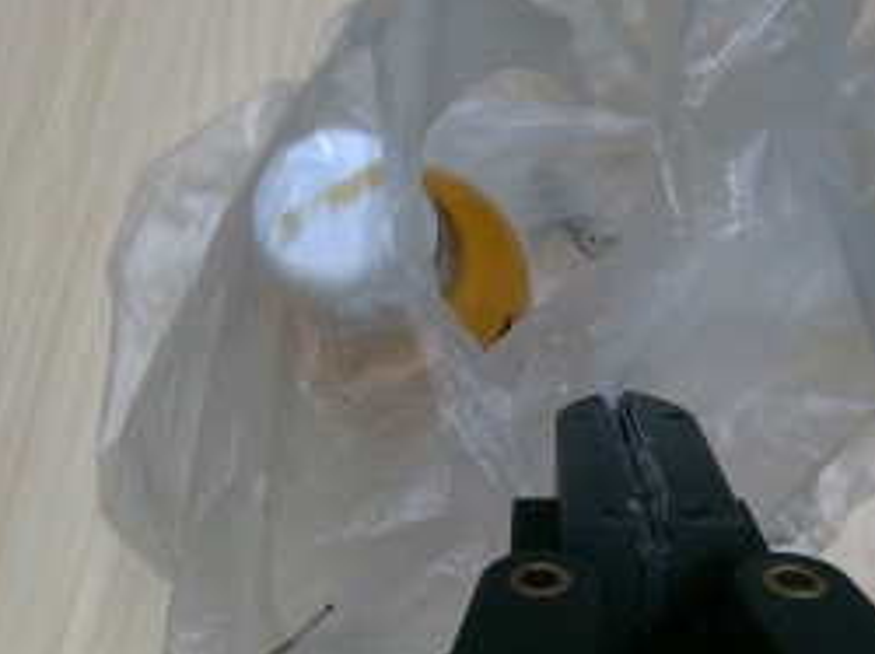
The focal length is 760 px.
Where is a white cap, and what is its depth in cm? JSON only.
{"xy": [323, 225], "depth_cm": 12.5}
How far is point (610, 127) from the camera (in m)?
0.28
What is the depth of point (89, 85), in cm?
32.7
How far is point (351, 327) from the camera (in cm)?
13.6
